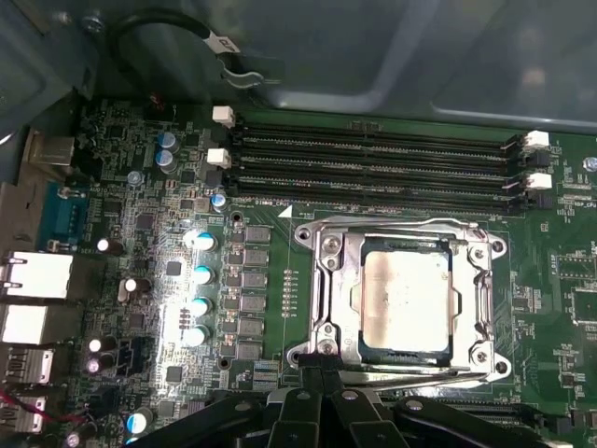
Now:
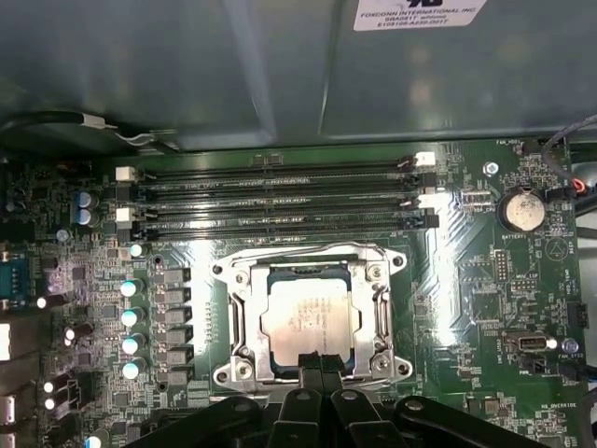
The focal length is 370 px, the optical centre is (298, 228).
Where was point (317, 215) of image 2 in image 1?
[414, 189]
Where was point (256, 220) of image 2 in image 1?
[350, 187]
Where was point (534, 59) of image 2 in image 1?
out of view
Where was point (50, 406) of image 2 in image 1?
[94, 369]
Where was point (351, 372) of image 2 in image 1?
[448, 363]
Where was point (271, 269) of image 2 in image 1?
[366, 238]
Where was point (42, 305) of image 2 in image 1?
[103, 248]
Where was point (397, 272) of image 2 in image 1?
[497, 258]
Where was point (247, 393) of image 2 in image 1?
hidden
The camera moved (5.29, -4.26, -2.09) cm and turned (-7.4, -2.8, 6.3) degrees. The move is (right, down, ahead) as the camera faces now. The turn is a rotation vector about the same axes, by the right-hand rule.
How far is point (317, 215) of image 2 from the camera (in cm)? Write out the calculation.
Match in image 1: (414, 189)
Lens distortion: small
With the camera's turn undone = (414, 189) rotated by (7.4, 2.8, -6.3) degrees = (429, 125)
Disparity in x = 429 - 317 = 112 px
Pixels from centre = 429 - 298 = 131 px
Depth = (focal length × move right - pixels from centre × move ahead) / disparity = (370 × 5.29 - 131 × (-2.09)) / 112 = (1957.3 - (-273.79)) / 112 = 2231.09 / 112 = 19.9 cm
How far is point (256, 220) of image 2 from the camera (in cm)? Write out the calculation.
Match in image 1: (350, 187)
Lens distortion: small
With the camera's turn undone = (350, 187) rotated by (7.4, 2.8, -6.3) degrees = (362, 130)
Disparity in x = 362 - 256 = 106 px
Pixels from centre = 362 - 298 = 64 px
Depth = (focal length × move right - pixels from centre × move ahead) / disparity = (370 × 5.29 - 64 × (-2.09)) / 106 = (1957.3 - (-133.76)) / 106 = 2091.06 / 106 = 19.7 cm
